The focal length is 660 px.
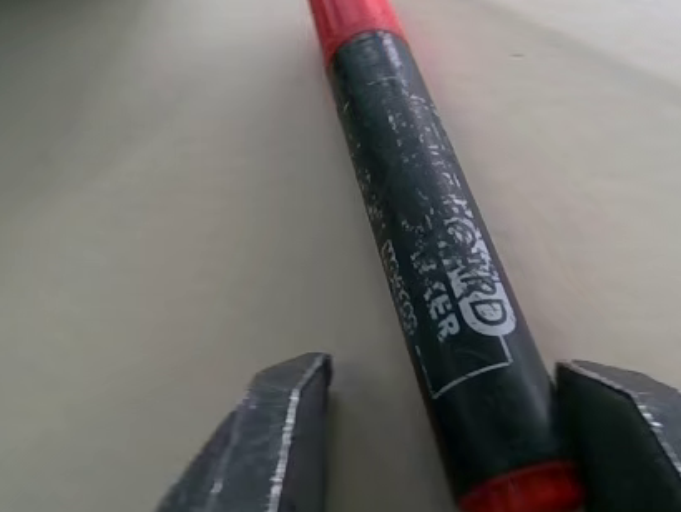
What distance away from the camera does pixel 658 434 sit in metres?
0.066

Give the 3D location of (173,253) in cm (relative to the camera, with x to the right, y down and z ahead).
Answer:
(-3.0, 0.0, 12.1)

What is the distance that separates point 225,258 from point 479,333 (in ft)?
0.168

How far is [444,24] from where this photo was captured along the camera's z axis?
0.147m

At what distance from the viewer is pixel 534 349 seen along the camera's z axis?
90 millimetres

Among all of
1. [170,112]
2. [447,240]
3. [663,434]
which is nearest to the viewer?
[663,434]

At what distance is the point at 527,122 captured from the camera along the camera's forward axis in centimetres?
12.8

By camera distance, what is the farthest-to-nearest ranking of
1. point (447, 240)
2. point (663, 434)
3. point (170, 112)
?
point (170, 112) → point (447, 240) → point (663, 434)

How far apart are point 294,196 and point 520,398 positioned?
0.061 m

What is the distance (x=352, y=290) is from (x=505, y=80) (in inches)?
2.24

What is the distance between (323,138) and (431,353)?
0.059m

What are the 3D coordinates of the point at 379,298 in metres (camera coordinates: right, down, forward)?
(0.007, 0.007, 0.113)

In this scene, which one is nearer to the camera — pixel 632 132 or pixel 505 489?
pixel 505 489

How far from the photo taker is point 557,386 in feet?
0.293

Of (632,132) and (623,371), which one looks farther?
(632,132)

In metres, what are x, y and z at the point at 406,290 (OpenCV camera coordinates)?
(0.010, 0.005, 0.097)

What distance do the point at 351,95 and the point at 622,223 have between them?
54 mm

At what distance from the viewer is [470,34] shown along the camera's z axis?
14.5 centimetres

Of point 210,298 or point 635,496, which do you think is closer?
point 635,496

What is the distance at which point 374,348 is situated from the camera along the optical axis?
108 mm

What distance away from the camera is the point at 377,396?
103 millimetres

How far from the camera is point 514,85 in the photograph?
0.442 feet

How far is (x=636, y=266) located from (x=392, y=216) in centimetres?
4.3
